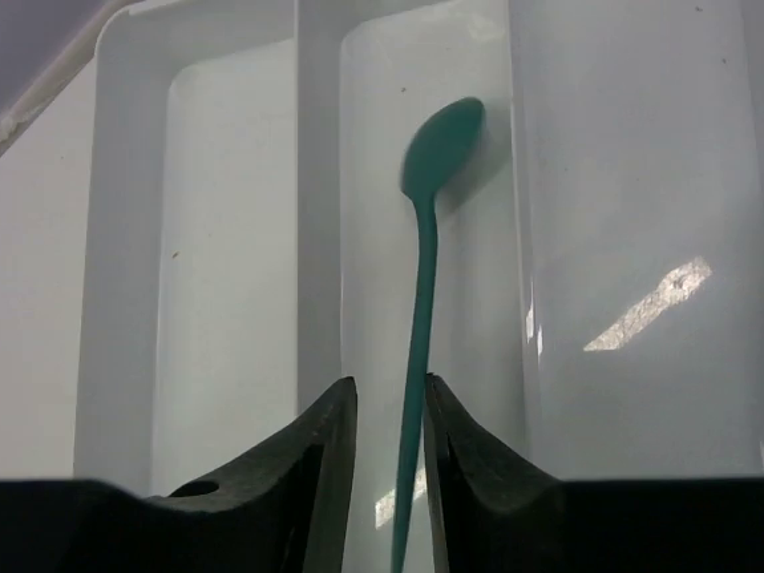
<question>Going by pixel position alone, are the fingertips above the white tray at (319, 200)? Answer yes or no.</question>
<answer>No</answer>
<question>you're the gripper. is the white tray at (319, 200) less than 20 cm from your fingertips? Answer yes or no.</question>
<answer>Yes</answer>
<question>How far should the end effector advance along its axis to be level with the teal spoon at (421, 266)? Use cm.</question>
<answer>6.5</answer>
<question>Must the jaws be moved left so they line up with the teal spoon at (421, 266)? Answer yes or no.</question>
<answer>No</answer>
